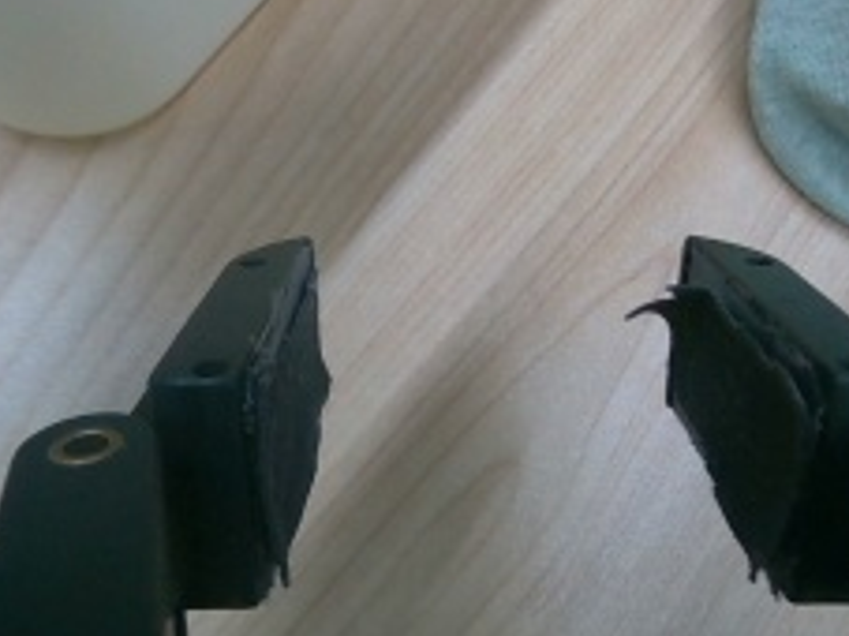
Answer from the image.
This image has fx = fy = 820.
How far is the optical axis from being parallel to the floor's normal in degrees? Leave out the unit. 11
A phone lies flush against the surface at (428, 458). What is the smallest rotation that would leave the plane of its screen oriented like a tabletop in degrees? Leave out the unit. 0
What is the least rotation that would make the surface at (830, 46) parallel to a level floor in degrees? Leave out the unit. 35
